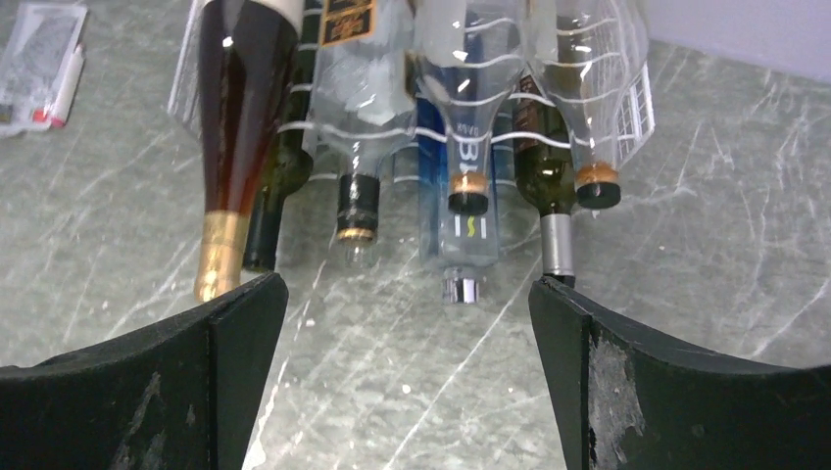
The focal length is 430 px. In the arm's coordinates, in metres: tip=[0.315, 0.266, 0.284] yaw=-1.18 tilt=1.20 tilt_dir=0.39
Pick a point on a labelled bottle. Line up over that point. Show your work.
Labelled bottle: at (249, 36)
Where the gripper would land: (416, 345)
Gap right in the image: about -0.122 m
Gap up in the image: about 0.207 m
Image right, in the arm's axes = (cos(yaw), sin(yaw)) = (cos(-1.18), sin(-1.18)) = (0.381, -0.925)
Image up, in the arm's axes = (-sin(yaw), cos(yaw)) = (0.925, 0.381)
Move = gap right * image right + gap up * image up = -0.122 * (0.381, -0.925) + 0.207 * (0.925, 0.381) = (0.145, 0.192) m
Goal = tip + move = (0.315, 0.266) + (0.145, 0.192) = (0.460, 0.458) m
Length of the move = sqrt(0.145^2 + 0.192^2) = 0.241 m
Lined up before the move (within 0.02 m)? 0.241 >= 0.02, so no
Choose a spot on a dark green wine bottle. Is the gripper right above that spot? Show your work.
Dark green wine bottle: at (544, 166)
Where the gripper would land: (416, 345)
Gap right in the image: about 0.120 m
Gap up in the image: about 0.158 m
Image right, in the arm's axes = (cos(yaw), sin(yaw)) = (cos(-1.18), sin(-1.18)) = (0.381, -0.925)
Image up, in the arm's axes = (-sin(yaw), cos(yaw)) = (0.925, 0.381)
Move = gap right * image right + gap up * image up = 0.120 * (0.381, -0.925) + 0.158 * (0.925, 0.381) = (0.192, -0.051) m
Goal = tip + move = (0.315, 0.266) + (0.192, -0.051) = (0.507, 0.215) m
Length of the move = sqrt(0.192^2 + (-0.051)^2) = 0.199 m
Lined up (within 0.02 m)? 0.199 >= 0.02, so no
